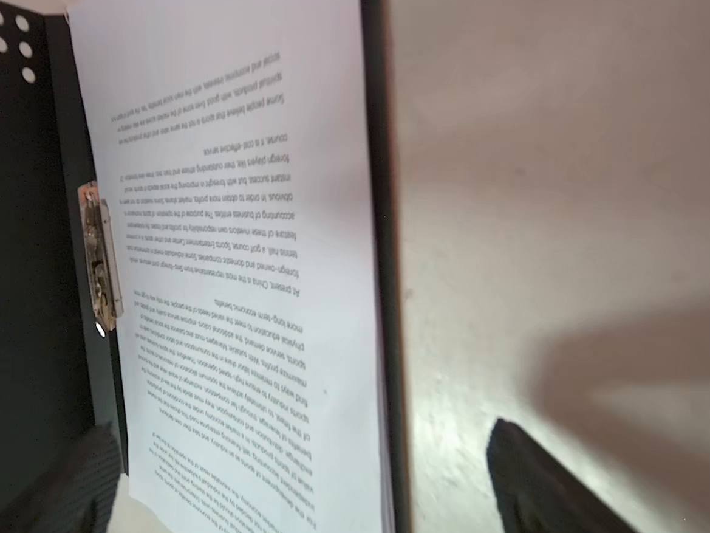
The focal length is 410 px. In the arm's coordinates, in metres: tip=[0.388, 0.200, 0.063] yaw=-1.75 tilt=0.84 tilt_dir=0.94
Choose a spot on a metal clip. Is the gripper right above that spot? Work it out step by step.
Metal clip: pixel (96, 213)
Where the gripper would land: (402, 371)
Error right in the image ≈ -0.229 m
Error up in the image ≈ 0.026 m
Image right, in the arm's axes = (cos(yaw), sin(yaw)) = (cos(-1.75), sin(-1.75)) = (-0.178, -0.984)
Image up, in the arm's axes = (-sin(yaw), cos(yaw)) = (0.984, -0.178)
Move = error right × image right + error up × image up = -0.229 × (-0.178, -0.984) + 0.026 × (0.984, -0.178) = (0.066, 0.221) m
Goal = tip + move = (0.388, 0.200) + (0.066, 0.221) = (0.454, 0.421) m
Length of the move = √(0.066² + 0.221²) = 0.231 m
Lined up (within 0.02 m)? 0.231 ≥ 0.02, so no
